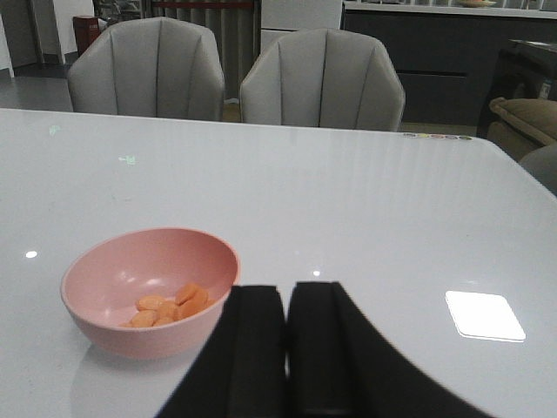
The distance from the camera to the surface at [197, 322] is 294mm.
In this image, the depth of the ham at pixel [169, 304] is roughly 370mm.
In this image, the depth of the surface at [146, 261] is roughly 391mm.
